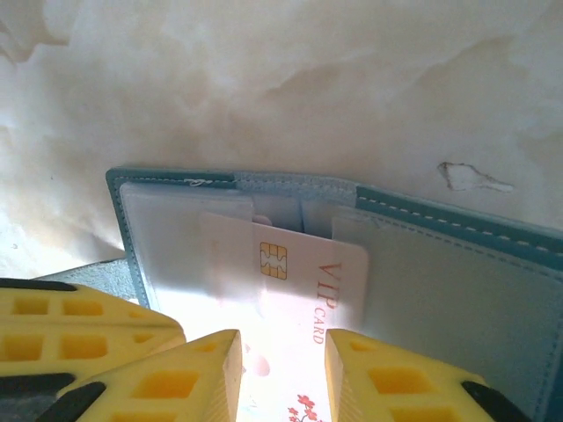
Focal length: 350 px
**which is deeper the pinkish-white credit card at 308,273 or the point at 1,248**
The point at 1,248.

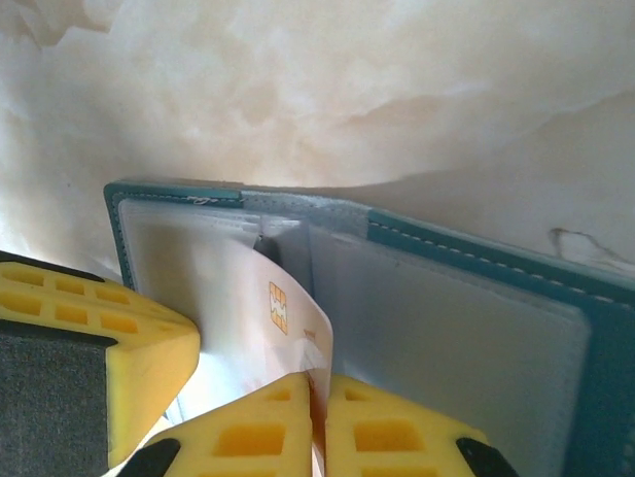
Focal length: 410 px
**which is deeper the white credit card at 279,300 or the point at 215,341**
The point at 215,341.

